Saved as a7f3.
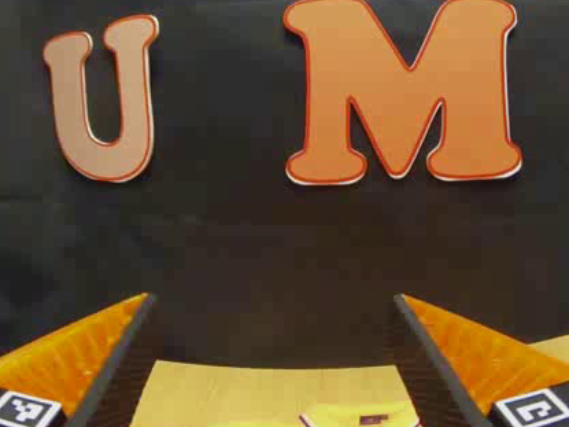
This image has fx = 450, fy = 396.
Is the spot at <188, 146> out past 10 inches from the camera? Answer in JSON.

{"answer": true}

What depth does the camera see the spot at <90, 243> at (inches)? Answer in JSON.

{"answer_in": 30.6}

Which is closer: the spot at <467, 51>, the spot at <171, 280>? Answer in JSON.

{"answer": "spot at <467, 51>"}

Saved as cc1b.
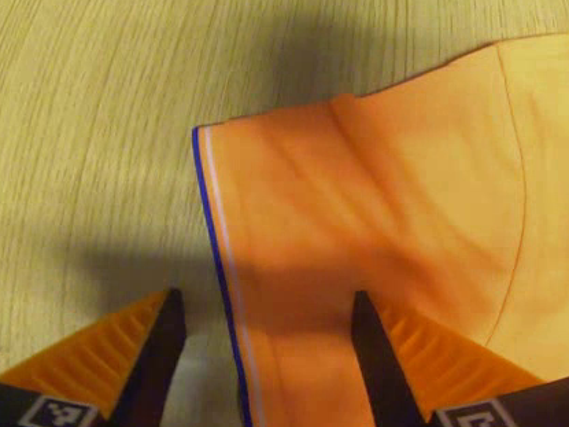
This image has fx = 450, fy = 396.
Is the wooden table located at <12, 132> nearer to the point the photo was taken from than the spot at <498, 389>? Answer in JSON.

{"answer": false}

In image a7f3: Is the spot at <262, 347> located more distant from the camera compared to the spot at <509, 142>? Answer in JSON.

{"answer": true}

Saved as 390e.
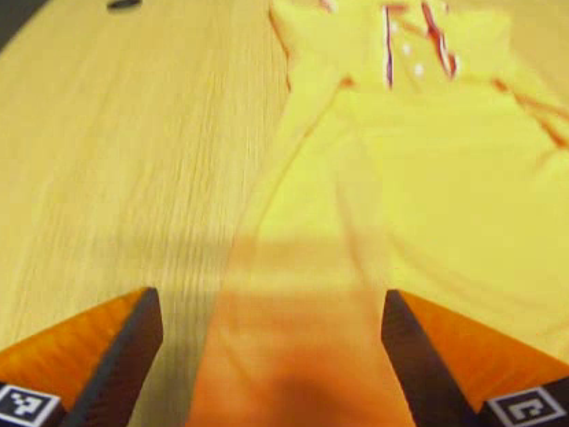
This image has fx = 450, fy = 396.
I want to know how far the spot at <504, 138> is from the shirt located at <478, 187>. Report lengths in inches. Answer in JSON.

{"answer_in": 3.1}

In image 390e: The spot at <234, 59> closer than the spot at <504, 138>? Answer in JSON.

{"answer": false}

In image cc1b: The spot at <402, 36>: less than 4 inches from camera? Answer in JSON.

{"answer": false}

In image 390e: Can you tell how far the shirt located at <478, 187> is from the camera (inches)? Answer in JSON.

{"answer_in": 12.3}

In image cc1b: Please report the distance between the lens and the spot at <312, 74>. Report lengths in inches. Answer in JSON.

{"answer_in": 7.0}

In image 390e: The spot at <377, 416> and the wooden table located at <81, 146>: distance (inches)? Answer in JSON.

{"answer_in": 12.6}

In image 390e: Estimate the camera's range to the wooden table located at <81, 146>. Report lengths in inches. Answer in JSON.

{"answer_in": 13.6}

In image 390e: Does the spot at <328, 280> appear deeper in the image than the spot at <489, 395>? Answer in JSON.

{"answer": true}

